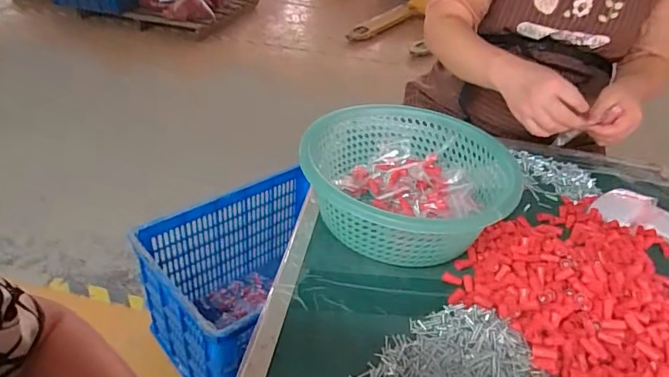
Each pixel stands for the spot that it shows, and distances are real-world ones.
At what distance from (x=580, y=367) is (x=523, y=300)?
8.3 centimetres

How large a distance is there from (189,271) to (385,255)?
40.58 inches

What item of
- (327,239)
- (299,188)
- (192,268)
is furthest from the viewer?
(299,188)

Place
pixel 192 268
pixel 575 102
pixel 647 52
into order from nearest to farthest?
pixel 575 102 → pixel 647 52 → pixel 192 268

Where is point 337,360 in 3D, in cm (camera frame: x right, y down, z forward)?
(0.3, 16.9, 45.9)

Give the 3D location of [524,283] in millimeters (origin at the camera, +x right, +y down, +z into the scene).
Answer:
(215, 107, 529)

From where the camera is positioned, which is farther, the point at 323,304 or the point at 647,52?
the point at 647,52

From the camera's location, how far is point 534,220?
2.211 ft

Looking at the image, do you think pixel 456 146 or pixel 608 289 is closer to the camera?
pixel 608 289

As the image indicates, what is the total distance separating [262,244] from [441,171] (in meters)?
1.070

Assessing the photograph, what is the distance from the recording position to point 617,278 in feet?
1.790

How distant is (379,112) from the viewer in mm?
708

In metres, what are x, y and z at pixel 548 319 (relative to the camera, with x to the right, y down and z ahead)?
(0.222, 0.135, 0.483)

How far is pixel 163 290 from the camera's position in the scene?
1.146m

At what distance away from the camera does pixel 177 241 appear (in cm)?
134.9

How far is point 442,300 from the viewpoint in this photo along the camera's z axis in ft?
1.735

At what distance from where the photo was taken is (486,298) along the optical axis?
51.9 cm

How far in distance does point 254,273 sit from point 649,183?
1206 millimetres

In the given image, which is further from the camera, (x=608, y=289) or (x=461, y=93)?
(x=461, y=93)

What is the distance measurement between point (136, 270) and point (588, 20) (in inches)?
57.95

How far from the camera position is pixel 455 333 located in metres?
0.473

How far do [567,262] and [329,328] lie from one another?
0.305 m

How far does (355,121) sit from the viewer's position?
0.691m
